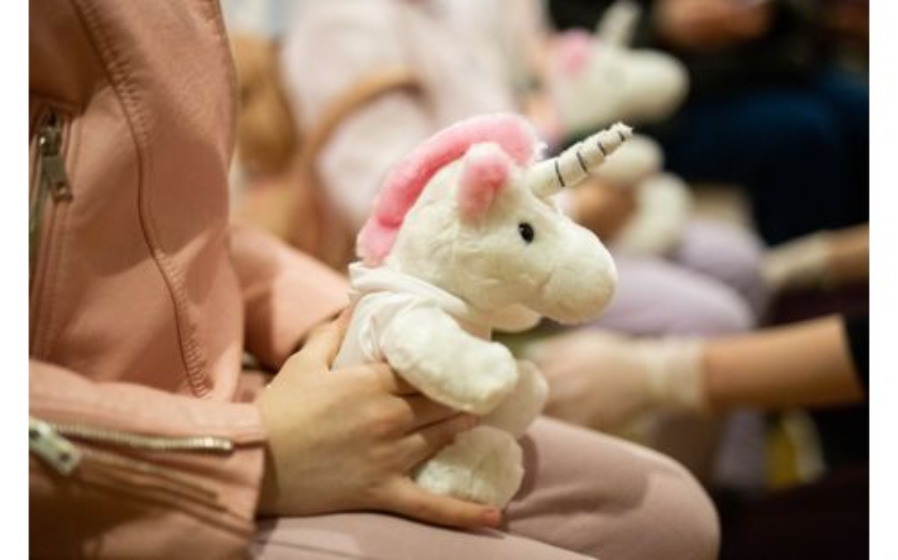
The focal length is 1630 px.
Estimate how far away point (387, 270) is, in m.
0.882
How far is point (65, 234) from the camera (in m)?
0.831
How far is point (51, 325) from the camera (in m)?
0.834
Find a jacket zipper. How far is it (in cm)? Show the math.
Location: (74, 455)
Edge pixels: (29, 438), (230, 451)
Span in pixels = sqrt((230 - 29)^2 + (451 - 438)^2) = 201 px
Real span: about 9.6 cm
Depth = focal length * real span / span in pixels = 1630 * 9.6 / 201 = 77.9 cm
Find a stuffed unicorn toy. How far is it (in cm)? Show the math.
Location: (475, 282)
Edge pixels: (446, 494), (503, 113)
Span in pixels = sqrt((503 - 446)^2 + (494 - 113)^2) = 385 px
Real span: about 20.4 cm
Depth = focal length * real span / span in pixels = 1630 * 20.4 / 385 = 86.4 cm
